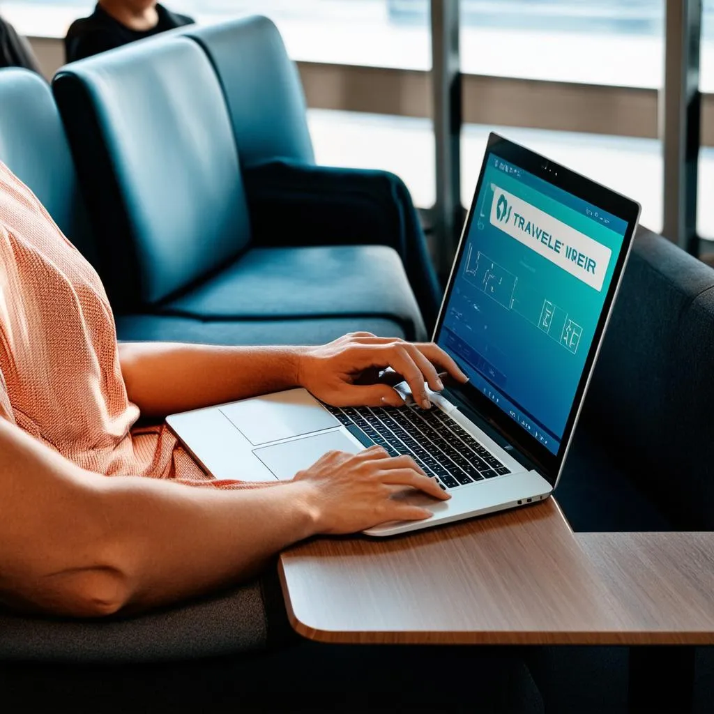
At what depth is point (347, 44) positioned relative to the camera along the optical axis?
4324 millimetres

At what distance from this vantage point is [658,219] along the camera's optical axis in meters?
3.68

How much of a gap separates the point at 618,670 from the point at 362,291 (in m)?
1.14

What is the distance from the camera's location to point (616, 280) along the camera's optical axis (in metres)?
1.04

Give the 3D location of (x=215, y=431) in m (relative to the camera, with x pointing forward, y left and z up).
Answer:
(1.28, 0.18, -0.09)

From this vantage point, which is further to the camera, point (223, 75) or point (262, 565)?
point (223, 75)

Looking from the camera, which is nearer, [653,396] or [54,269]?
[54,269]

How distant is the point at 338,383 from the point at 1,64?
2148mm

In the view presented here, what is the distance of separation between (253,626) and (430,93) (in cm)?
330

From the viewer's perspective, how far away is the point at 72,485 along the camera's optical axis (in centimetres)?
94

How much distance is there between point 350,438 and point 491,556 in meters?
0.30

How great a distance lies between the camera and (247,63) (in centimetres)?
291

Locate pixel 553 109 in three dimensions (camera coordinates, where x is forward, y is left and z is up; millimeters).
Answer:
(3779, -722, 911)

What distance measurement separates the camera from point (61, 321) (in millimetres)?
1233

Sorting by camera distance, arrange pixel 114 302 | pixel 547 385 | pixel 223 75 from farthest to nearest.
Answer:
pixel 223 75 > pixel 114 302 > pixel 547 385

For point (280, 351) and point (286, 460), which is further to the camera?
point (280, 351)

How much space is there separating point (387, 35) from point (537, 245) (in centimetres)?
325

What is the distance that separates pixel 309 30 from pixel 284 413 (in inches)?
136

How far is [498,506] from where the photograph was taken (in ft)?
3.44

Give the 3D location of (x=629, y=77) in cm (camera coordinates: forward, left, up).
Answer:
(359, -95, 98)

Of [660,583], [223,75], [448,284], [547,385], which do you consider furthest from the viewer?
[223,75]

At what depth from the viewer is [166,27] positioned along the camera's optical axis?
10.4 ft

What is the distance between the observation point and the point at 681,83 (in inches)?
127
